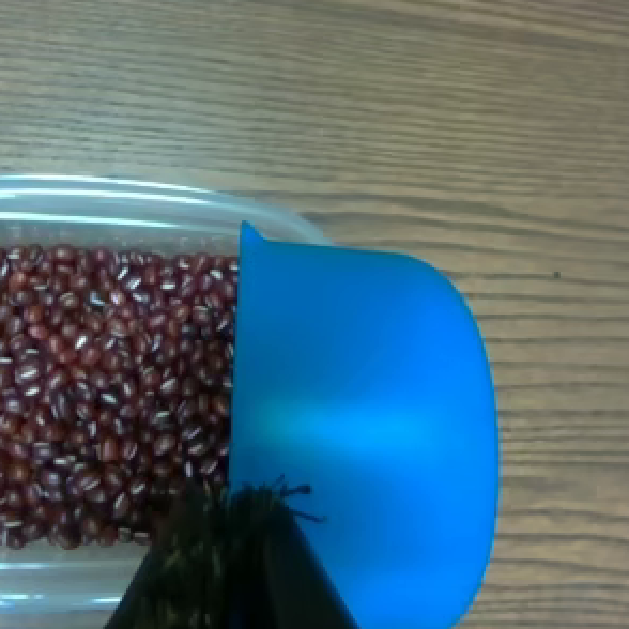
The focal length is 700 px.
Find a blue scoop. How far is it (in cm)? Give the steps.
Pixel: (362, 431)
Edge pixels: (232, 432), (499, 445)
Size in the image = √((499 − 232)² + (445 − 432)²) = 267 px
Physical size ≈ 3.8 cm
Distance from the camera = focal length × physical size / size in the image = 700 × 3.8 / 267 = 10.0 cm
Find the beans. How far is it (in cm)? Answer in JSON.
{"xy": [41, 388], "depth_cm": 21.0}
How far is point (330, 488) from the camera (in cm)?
9.4
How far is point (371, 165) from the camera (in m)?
0.294
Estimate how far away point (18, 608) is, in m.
0.181
